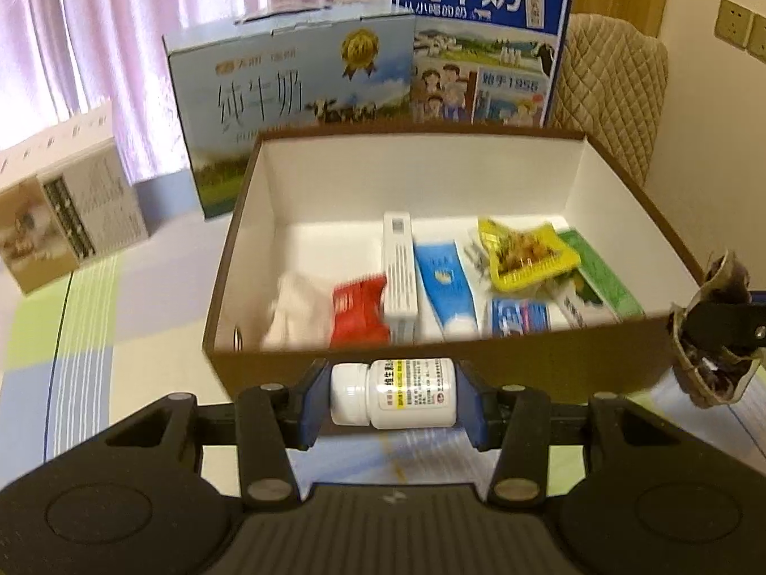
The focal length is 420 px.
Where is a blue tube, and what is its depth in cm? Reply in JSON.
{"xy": [445, 285], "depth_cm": 38.4}
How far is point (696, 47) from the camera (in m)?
0.637
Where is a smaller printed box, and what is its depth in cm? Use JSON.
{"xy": [60, 212], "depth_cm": 33.3}
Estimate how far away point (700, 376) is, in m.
0.150
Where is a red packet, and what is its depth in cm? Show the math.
Location: (358, 308)
Edge pixels: (333, 312), (382, 309)
Apparent size = sqrt((382 - 333)^2 + (312 - 309)^2) = 49 px
Physical size: about 3.7 cm
Depth = focal length * physical size / apparent size = 420 * 3.7 / 49 = 31.7 cm
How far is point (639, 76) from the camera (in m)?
0.694
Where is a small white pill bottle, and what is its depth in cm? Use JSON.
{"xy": [392, 400], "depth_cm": 13.2}
